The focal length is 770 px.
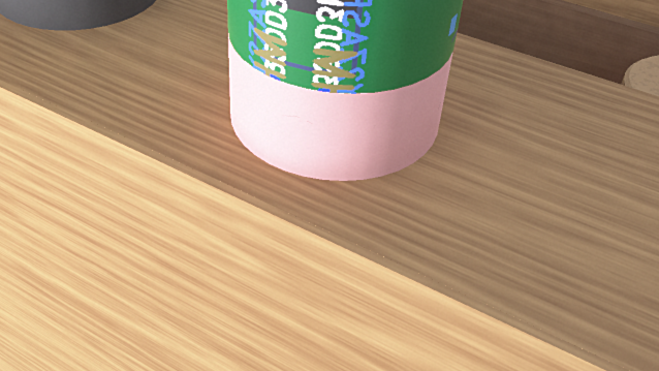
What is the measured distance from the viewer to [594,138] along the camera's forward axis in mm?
325

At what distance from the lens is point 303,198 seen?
286mm

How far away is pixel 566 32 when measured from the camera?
1.608 ft

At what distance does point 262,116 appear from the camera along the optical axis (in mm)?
288

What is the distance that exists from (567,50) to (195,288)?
294 mm

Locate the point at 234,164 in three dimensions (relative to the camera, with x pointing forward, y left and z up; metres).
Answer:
(0.299, 0.037, 0.008)

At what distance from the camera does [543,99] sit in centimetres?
34.5

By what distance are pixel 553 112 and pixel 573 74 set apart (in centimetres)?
3.4

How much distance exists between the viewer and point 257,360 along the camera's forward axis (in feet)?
1.120

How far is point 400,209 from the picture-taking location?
28.5 cm

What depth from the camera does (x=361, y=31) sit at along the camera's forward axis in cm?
25.3

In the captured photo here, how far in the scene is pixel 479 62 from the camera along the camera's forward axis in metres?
0.366

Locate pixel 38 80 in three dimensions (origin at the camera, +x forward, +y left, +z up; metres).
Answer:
(0.334, 0.129, 0.047)

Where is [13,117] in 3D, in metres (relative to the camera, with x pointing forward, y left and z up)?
(0.337, 0.141, 0.030)

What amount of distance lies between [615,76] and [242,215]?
0.989 feet

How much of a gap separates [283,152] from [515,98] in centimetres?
11.5
